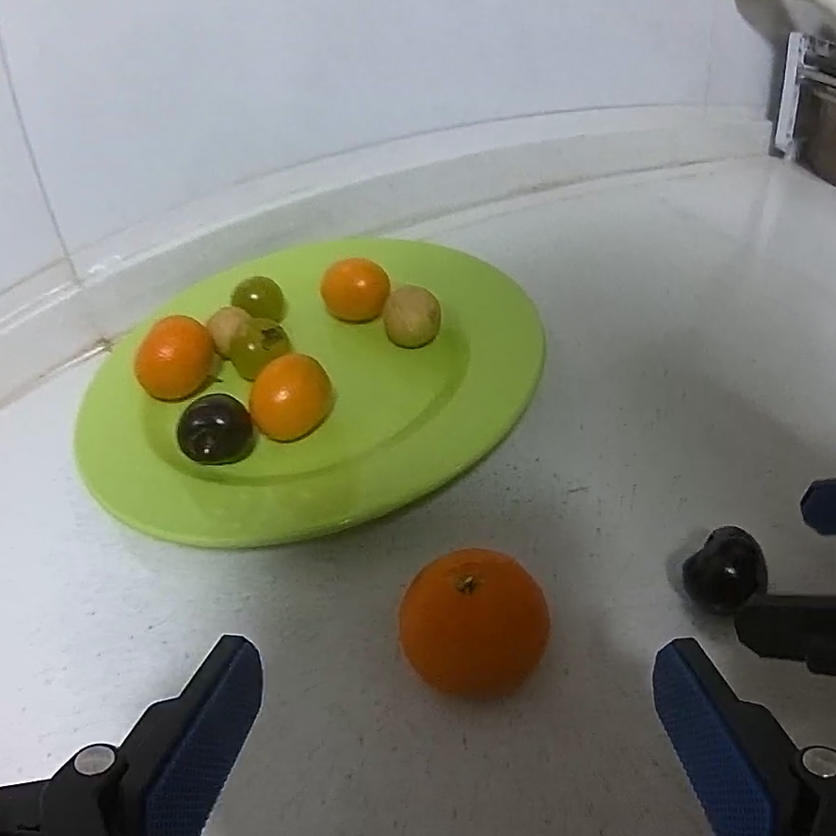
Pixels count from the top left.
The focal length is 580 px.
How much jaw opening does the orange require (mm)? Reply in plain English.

Close to 39 millimeters.

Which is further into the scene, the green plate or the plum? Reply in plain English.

My answer is the green plate.

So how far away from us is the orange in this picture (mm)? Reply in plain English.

The orange sits about 139 millimeters away.

